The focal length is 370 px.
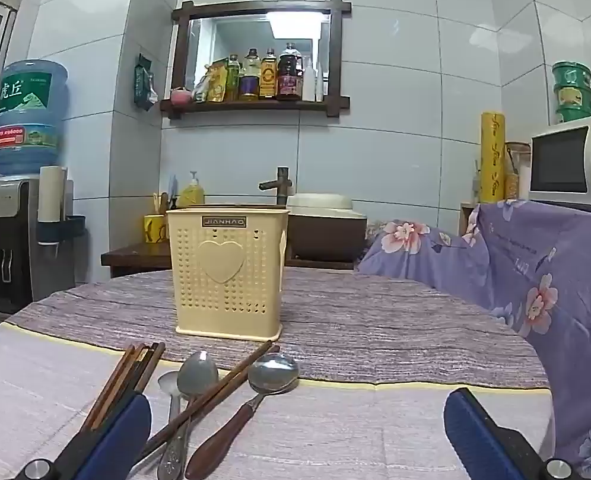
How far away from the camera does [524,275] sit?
85.4 cm

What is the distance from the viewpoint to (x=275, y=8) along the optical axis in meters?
1.35

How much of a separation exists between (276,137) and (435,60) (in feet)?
2.54

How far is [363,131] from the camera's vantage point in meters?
1.43

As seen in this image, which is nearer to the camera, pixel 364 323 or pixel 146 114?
pixel 364 323

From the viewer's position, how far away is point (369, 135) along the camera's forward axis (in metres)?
1.43

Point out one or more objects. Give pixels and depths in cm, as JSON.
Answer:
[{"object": "wooden-handled spoon", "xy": [245, 410], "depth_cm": 26.5}, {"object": "metal spoon", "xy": [197, 377], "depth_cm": 29.0}, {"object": "microwave", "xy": [575, 161], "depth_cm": 77.4}]

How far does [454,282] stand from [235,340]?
739mm

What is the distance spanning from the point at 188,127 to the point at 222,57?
0.35 m

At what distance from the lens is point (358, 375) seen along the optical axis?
0.34 m

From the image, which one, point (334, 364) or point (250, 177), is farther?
point (250, 177)

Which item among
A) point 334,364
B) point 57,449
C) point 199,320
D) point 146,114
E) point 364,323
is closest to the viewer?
point 57,449

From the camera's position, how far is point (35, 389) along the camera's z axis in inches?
10.25

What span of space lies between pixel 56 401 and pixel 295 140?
1.33m

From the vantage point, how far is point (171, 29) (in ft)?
4.62

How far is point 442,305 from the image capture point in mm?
573

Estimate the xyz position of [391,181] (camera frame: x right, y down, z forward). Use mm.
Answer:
(389, -242, 1441)

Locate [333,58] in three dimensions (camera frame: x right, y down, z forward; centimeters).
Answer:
(15.4, -75.5, 137.2)
